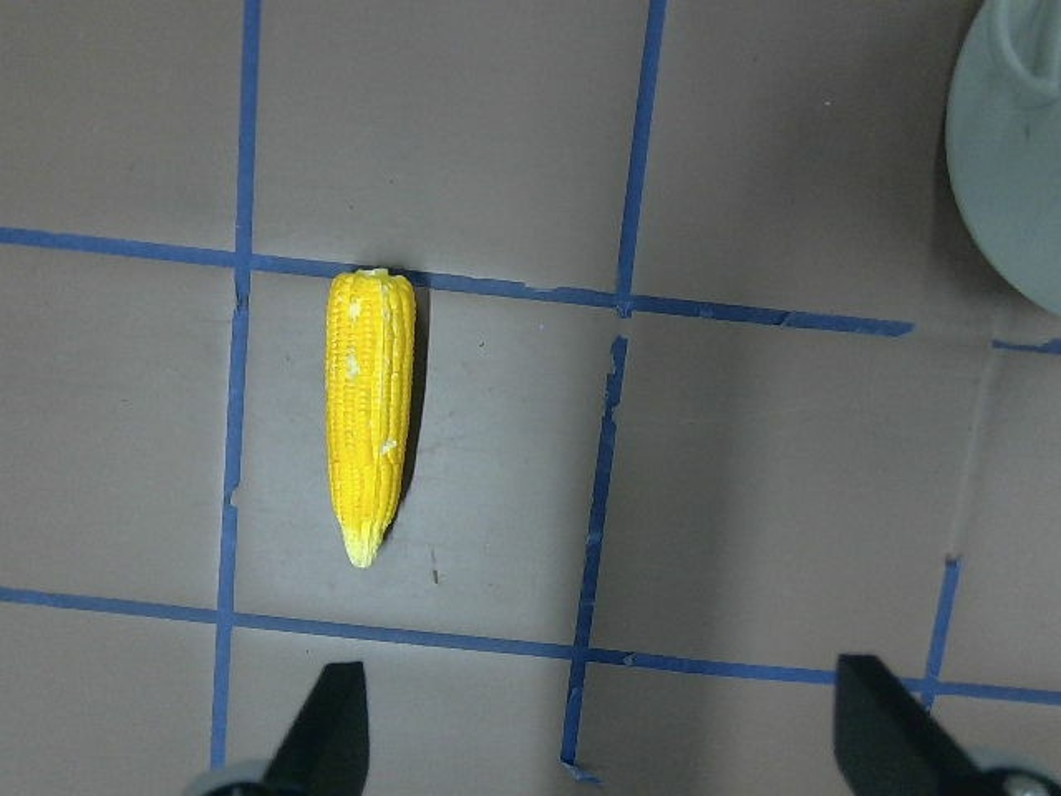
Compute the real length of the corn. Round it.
0.19 meters.

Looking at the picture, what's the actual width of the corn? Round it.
0.05 meters.

